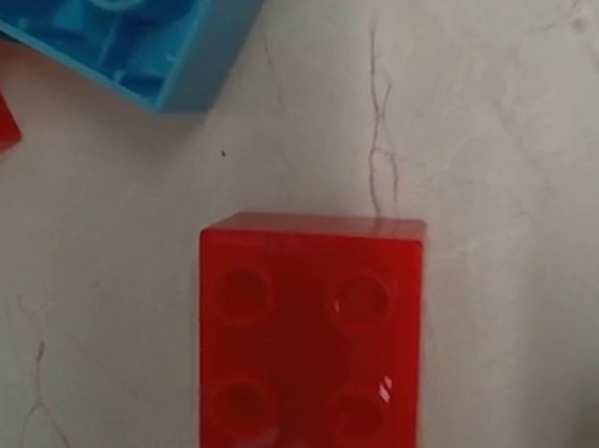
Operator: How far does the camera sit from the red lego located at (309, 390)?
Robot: 99 mm
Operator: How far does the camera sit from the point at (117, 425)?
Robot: 128 mm
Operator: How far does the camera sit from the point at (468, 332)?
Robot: 112 mm
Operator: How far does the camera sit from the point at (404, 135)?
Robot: 109 mm
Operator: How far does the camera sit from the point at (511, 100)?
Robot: 105 mm
